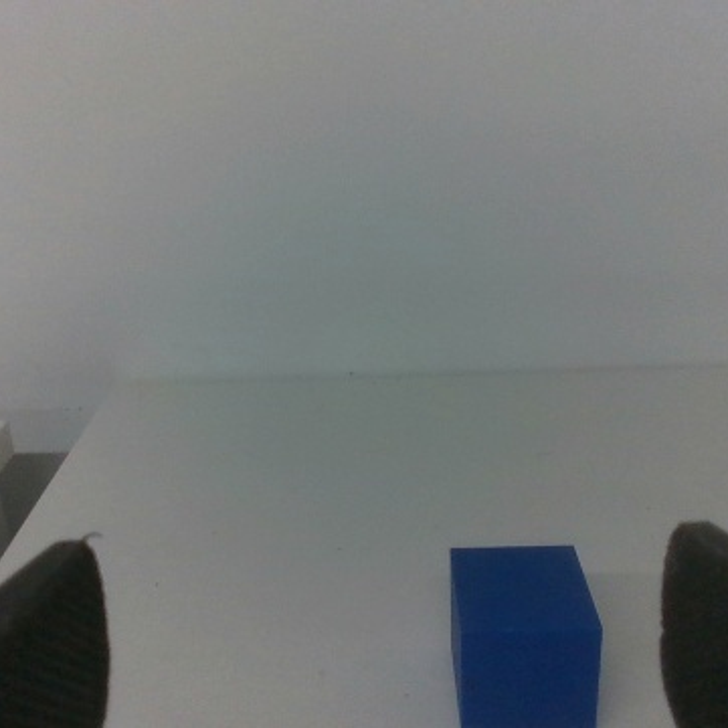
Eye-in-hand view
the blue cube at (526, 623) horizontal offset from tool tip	Right: 56 millimetres
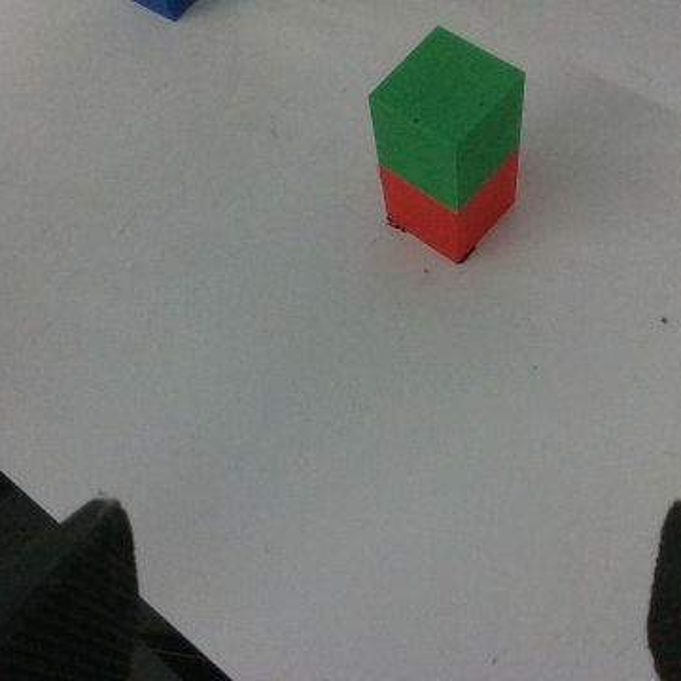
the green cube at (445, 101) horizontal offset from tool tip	Right: 36 millimetres
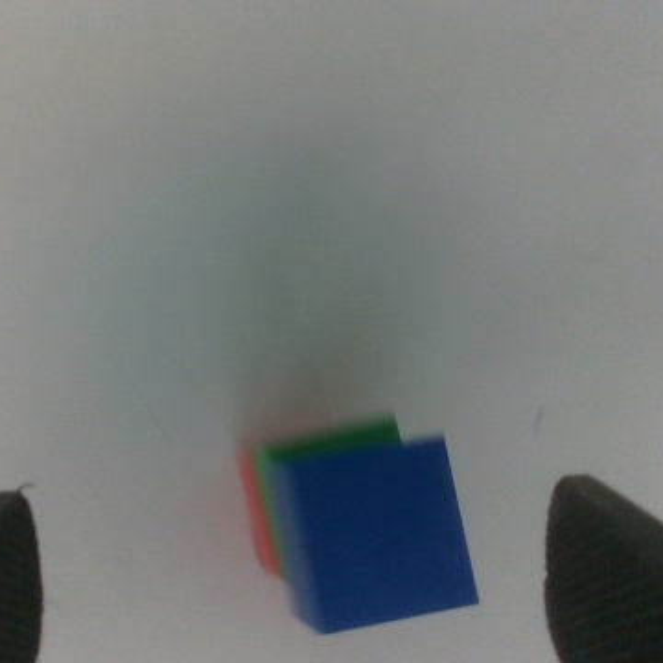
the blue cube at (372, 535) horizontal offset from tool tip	Right: 28 millimetres
